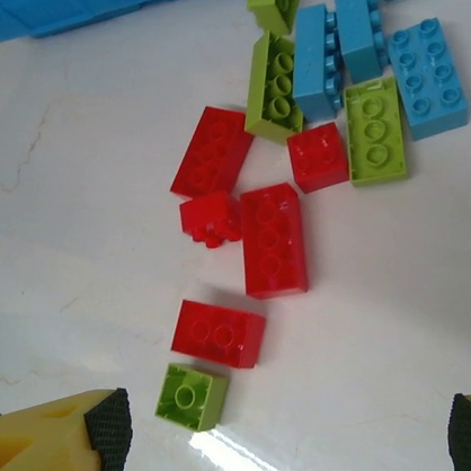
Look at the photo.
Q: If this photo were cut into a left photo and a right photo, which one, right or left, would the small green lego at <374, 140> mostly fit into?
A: right
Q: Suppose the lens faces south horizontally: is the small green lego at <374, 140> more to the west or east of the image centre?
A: west
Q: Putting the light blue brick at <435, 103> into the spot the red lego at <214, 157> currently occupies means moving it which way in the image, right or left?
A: left
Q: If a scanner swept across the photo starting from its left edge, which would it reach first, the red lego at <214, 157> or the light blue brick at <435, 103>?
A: the red lego
